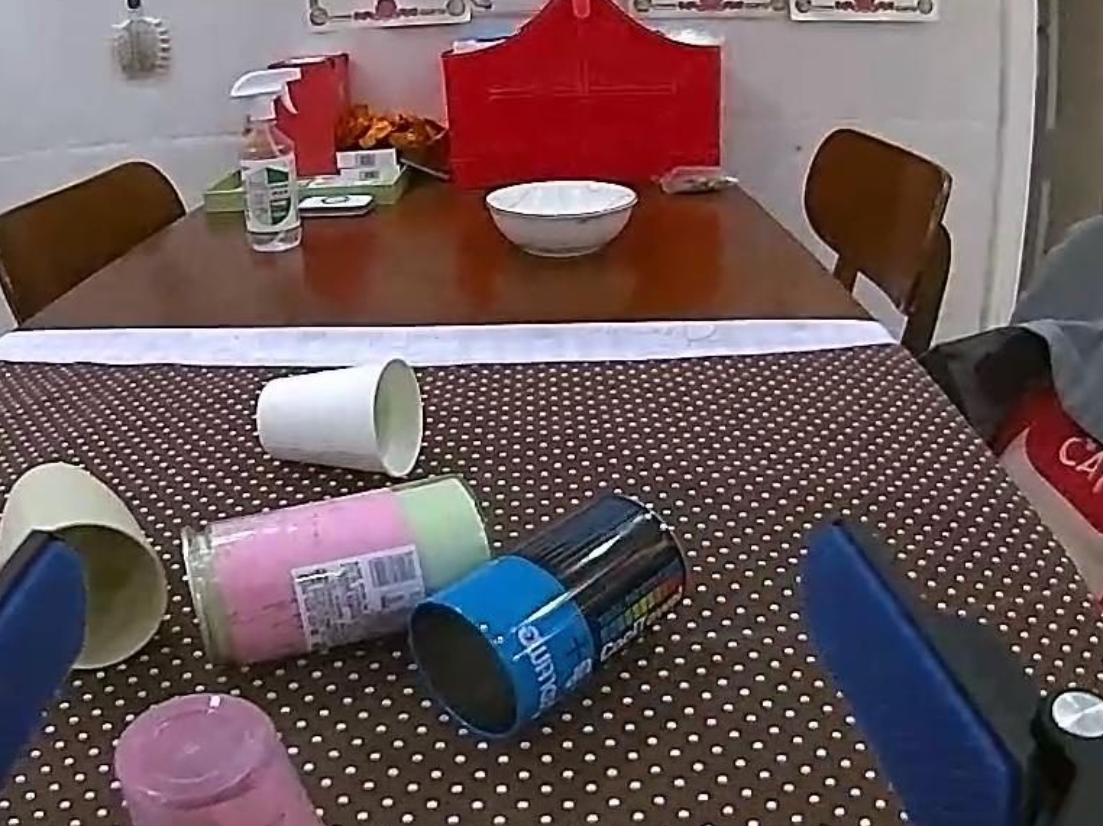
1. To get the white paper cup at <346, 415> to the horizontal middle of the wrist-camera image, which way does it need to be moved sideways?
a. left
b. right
b.
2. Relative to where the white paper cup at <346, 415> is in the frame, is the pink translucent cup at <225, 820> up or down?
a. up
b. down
b.
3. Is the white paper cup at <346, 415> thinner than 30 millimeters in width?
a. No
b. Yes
a.
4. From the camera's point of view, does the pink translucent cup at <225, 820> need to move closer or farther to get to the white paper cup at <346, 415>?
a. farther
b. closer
a.
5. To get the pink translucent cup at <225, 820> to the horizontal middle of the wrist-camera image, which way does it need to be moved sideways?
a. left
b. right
b.
